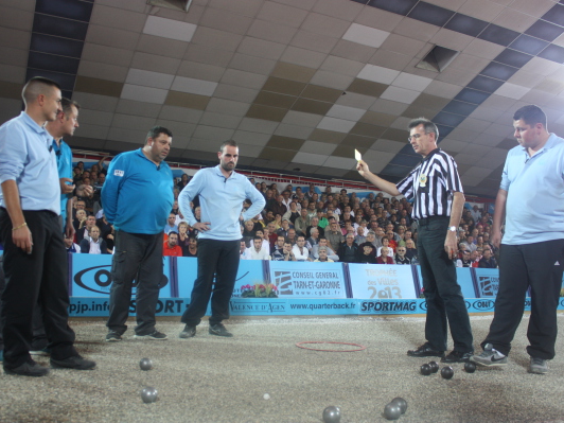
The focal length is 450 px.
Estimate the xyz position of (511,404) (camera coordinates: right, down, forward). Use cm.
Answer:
(119, 100, 236)

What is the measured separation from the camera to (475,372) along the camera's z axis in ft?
10.5

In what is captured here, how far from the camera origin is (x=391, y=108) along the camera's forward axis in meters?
13.7

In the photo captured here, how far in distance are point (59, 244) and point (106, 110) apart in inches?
405

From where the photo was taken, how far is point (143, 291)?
4.16 m

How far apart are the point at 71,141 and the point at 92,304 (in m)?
8.40

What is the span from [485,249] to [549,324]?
1000cm

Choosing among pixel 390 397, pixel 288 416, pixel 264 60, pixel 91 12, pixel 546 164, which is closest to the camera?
pixel 288 416

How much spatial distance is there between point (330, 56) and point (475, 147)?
757 cm

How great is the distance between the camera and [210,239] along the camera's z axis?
455 centimetres

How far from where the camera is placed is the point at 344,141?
48.6 feet

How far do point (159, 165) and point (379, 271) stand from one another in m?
5.59

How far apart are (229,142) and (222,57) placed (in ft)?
23.6

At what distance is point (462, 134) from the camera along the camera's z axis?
15418 millimetres

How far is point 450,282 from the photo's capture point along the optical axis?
3598mm

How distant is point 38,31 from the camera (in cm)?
987

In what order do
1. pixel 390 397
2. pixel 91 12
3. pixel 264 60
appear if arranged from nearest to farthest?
pixel 390 397 < pixel 91 12 < pixel 264 60

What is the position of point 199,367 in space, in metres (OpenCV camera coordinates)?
(-0.53, 1.01, 2.91)

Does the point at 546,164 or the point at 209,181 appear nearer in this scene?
the point at 546,164

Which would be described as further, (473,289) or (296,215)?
(296,215)

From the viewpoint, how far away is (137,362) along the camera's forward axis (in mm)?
3001

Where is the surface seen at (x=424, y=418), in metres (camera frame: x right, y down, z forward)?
(0.66, 0.95, 2.09)
